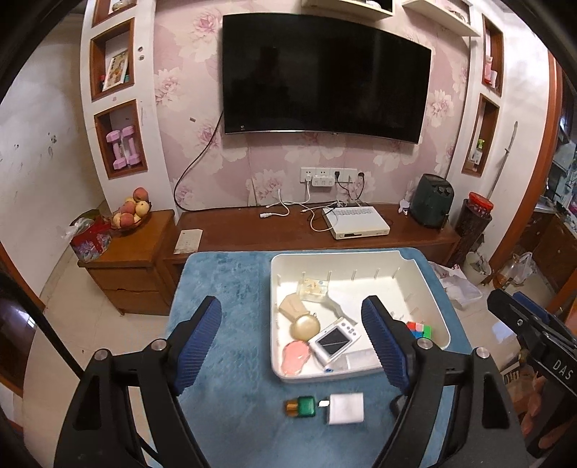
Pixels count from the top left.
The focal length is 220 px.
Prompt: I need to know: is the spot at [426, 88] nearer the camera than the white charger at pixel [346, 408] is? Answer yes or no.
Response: No.

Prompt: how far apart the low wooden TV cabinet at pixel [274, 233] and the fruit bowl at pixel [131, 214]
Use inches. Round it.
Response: 28 inches.

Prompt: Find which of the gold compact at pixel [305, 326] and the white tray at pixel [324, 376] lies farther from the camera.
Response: The gold compact.

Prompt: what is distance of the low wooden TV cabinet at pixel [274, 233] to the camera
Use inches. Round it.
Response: 42 inches.

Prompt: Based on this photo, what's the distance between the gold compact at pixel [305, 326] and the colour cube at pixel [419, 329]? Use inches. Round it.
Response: 8 inches.

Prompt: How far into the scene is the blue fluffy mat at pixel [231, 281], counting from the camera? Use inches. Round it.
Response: 19 inches.

